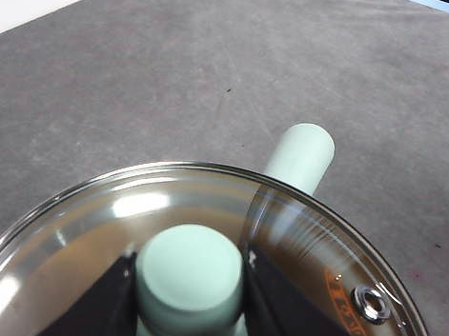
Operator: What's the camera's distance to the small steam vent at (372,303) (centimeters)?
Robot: ~15.5 centimeters.
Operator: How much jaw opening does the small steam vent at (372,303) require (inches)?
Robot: ~0.4 inches.
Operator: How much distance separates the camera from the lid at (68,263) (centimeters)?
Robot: ~16.8 centimeters.
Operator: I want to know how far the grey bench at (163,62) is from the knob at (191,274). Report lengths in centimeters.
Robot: ~43.5 centimeters.
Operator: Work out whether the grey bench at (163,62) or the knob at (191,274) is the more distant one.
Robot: The grey bench.
